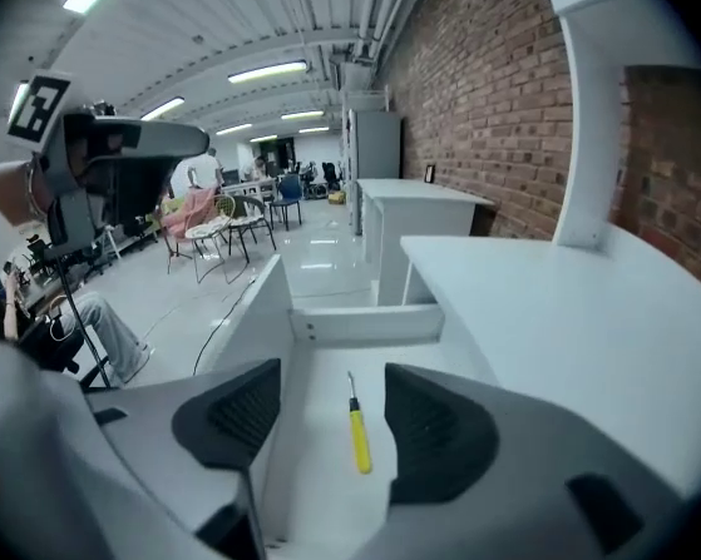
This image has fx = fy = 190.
[INFO] point (312, 352) camera depth: 0.32 m.
[INFO] foreground pick, the screwdriver at pixel (356, 431) vs point (390, 358): The screwdriver at pixel (356, 431).
[INFO] point-to-point distance point (341, 241)–the screwdriver at pixel (356, 431): 2.15 m.
[INFO] depth at point (306, 216): 3.28 m.
